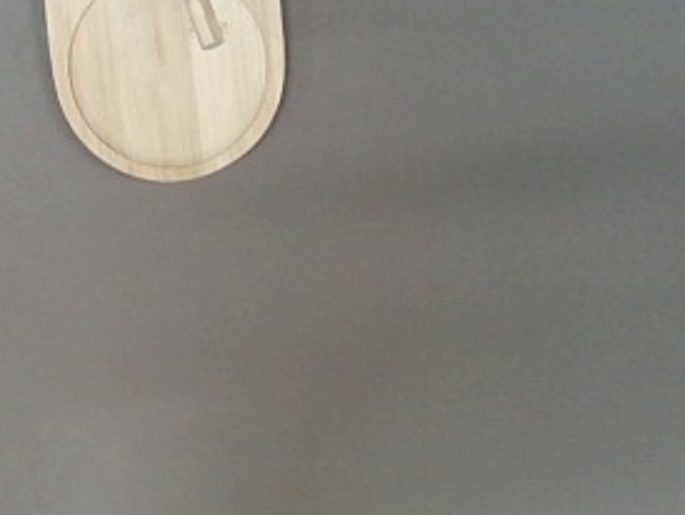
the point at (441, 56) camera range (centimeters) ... 59.9
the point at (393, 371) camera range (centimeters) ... 65.9
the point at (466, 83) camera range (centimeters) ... 60.6
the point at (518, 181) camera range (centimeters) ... 63.1
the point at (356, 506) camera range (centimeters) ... 68.7
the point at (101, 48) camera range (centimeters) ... 55.4
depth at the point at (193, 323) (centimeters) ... 62.6
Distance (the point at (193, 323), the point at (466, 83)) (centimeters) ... 22.8
